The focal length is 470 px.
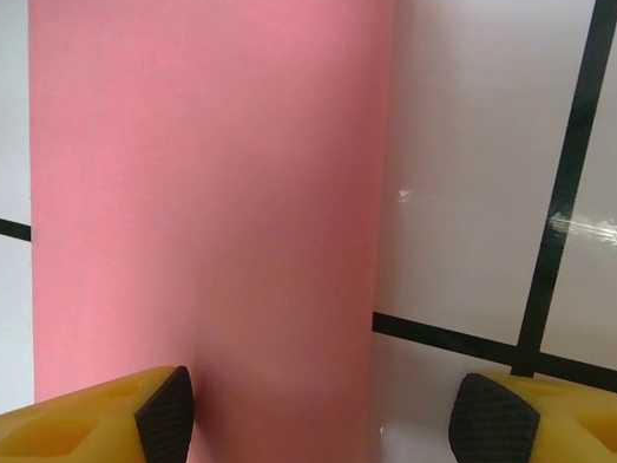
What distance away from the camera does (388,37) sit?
0.077 m

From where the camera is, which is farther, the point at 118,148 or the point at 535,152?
the point at 118,148

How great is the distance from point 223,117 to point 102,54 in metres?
0.032

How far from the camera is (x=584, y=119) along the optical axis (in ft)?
0.235

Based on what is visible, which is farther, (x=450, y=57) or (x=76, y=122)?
(x=76, y=122)

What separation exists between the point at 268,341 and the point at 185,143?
0.132 ft

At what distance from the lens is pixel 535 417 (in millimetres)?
67

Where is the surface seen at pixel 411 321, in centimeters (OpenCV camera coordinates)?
(1.9, 1.6, 8.5)

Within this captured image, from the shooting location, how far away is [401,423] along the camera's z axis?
0.088 metres

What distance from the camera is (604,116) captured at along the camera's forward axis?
7.1 cm

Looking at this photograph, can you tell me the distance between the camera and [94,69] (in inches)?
3.76

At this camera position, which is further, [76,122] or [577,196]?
[76,122]

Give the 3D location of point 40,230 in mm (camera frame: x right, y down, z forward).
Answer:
(-61, 0, 107)

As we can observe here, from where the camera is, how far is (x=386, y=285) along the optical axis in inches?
3.36

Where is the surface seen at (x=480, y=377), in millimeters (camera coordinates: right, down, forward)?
(30, 26, 81)

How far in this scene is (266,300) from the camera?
0.086 m

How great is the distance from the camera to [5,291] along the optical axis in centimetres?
11.4

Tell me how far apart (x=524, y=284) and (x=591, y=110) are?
0.098ft

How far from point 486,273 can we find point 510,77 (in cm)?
3.3

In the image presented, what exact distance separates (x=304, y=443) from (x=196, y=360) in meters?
0.027

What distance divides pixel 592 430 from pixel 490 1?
0.224 feet
